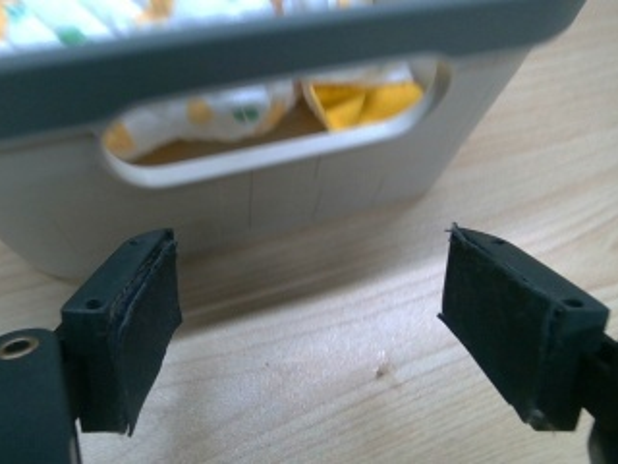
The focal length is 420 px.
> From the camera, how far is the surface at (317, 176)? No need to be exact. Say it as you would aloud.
one hundred twenty-eight millimetres
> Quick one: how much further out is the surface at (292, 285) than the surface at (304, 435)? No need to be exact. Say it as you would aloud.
twenty-eight millimetres
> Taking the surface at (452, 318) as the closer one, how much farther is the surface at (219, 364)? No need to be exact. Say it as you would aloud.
thirty-three millimetres
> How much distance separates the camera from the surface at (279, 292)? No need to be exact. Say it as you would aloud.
one hundred fifty-one millimetres
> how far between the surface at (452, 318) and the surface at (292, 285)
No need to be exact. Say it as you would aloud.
sixty-six millimetres
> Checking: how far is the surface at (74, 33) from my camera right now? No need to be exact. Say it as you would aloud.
one hundred eighteen millimetres
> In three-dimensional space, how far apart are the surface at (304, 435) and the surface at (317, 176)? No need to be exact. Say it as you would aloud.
seventy-eight millimetres
